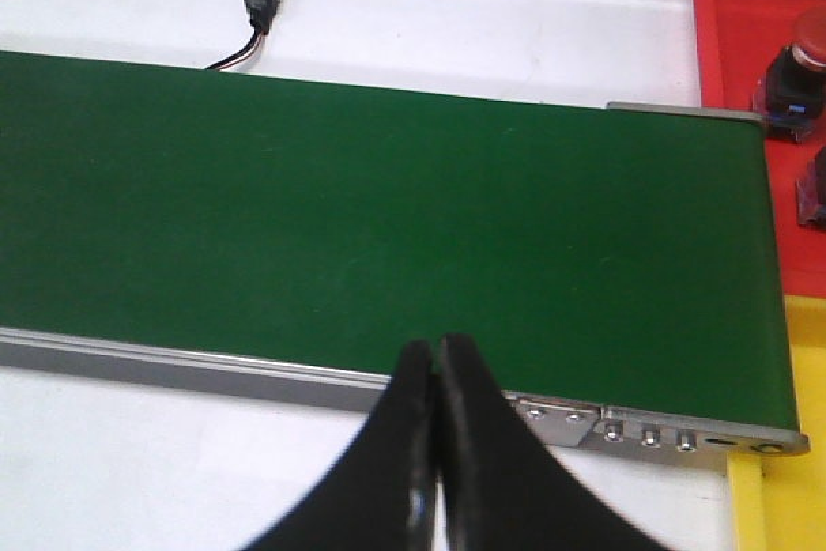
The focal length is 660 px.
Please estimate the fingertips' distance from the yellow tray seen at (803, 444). 206 millimetres
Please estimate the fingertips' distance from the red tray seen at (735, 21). 420 millimetres
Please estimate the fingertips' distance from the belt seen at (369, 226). 192 millimetres
